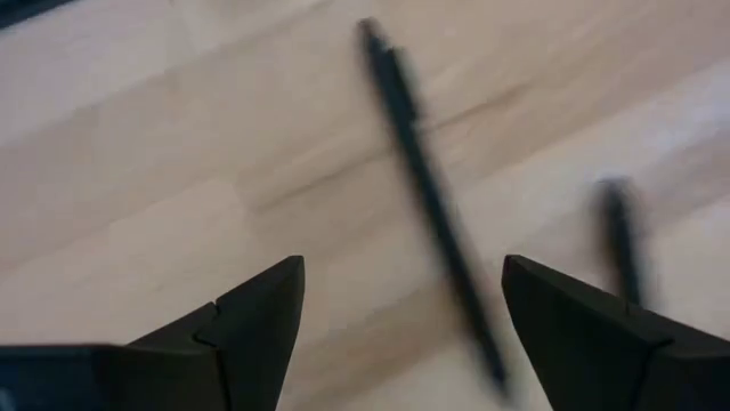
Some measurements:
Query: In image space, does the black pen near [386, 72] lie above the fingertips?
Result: Yes.
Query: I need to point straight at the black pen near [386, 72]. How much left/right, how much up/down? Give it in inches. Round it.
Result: Just 0 in to the left and 2 in up.
